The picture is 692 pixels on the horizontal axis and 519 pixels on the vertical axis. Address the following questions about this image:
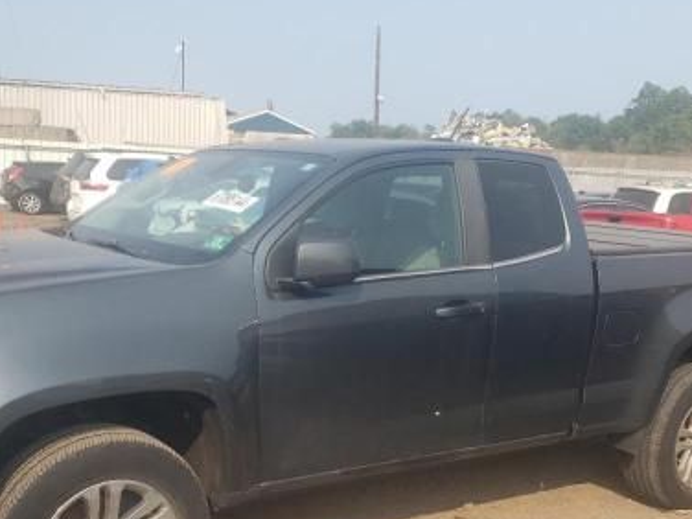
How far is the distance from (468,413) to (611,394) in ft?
3.09

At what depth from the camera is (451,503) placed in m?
4.87

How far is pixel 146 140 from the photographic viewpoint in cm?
3868

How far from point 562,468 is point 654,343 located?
1.19 metres

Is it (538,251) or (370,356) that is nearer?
(370,356)

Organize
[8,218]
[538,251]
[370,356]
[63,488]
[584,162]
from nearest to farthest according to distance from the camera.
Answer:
[63,488] → [370,356] → [538,251] → [8,218] → [584,162]

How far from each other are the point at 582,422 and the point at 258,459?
6.01ft

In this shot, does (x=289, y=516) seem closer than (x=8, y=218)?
Yes

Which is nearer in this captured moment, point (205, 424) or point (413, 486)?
point (205, 424)

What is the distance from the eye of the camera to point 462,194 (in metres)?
4.26

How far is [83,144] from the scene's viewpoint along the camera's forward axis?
94.8 feet

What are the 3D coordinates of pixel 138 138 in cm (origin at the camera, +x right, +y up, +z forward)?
(-866, 504, 3893)

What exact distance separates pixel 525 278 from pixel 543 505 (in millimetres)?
1450

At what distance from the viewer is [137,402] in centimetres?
334

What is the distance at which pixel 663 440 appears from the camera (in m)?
4.88

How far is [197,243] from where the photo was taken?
3.72 metres

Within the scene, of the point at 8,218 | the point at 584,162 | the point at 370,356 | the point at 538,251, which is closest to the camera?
the point at 370,356

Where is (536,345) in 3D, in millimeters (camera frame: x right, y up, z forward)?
(852, -388, 4278)

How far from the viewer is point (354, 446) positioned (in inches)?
148

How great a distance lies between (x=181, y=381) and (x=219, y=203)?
989 mm

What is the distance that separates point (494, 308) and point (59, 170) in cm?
2049

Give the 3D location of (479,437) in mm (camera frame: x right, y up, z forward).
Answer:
(590, -789, 4166)

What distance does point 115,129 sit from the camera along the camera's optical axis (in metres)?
39.2
